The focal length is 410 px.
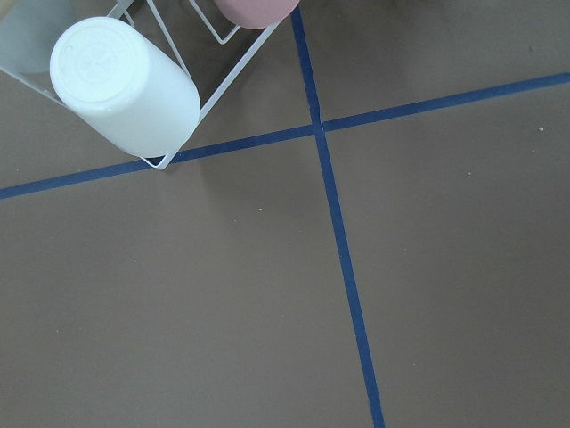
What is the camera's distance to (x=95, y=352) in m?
0.39

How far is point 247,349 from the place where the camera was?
1.244 ft

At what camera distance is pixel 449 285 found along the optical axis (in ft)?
1.22

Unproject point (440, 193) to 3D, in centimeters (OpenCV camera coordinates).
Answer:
(14.1, -2.1, 37.7)

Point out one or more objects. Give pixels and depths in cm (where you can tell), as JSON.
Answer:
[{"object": "brown worktop", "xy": [463, 268], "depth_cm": 37.3}, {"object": "white wire rack", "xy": [217, 94]}]

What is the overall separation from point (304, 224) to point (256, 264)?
0.188 ft

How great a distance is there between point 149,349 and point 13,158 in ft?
0.74

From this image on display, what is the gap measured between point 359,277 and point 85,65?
0.27 meters

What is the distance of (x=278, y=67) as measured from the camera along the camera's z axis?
0.39m

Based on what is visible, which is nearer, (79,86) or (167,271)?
(79,86)

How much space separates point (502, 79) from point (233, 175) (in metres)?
0.26

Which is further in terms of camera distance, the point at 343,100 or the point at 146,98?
the point at 343,100

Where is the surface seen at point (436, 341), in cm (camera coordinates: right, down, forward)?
(13.6, 11.1, 37.1)

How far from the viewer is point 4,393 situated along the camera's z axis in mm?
389

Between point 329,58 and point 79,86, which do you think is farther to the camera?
point 329,58

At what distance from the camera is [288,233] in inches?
15.07

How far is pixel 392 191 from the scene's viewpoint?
1.246 ft

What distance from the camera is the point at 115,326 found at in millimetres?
387
